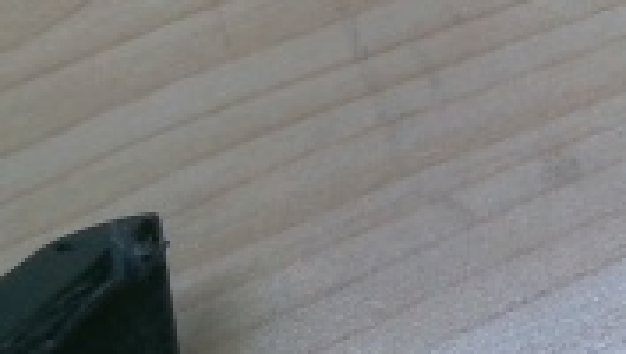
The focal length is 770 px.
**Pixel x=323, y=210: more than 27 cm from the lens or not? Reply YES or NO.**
NO

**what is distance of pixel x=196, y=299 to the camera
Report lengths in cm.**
12.3 cm

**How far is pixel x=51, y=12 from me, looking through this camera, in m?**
0.152 m

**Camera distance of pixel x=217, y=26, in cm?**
14.5 cm

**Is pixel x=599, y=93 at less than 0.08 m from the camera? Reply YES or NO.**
NO

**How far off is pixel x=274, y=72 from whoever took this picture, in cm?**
13.8 cm

